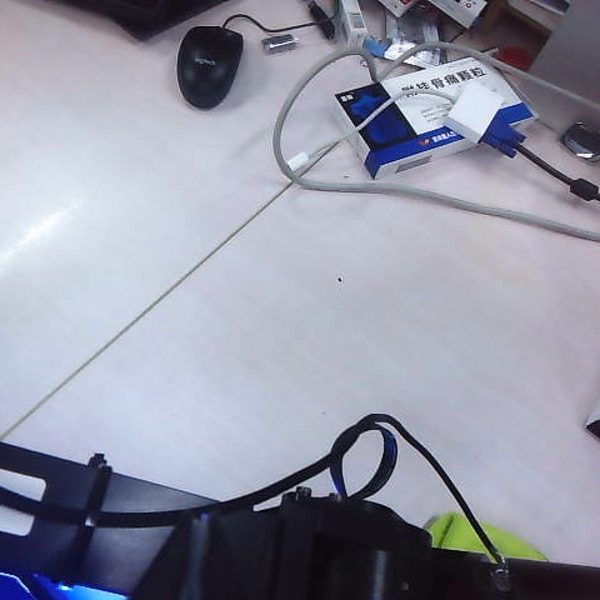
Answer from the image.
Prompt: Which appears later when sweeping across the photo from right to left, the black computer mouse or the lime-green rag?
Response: The black computer mouse

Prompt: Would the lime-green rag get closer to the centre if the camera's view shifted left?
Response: No

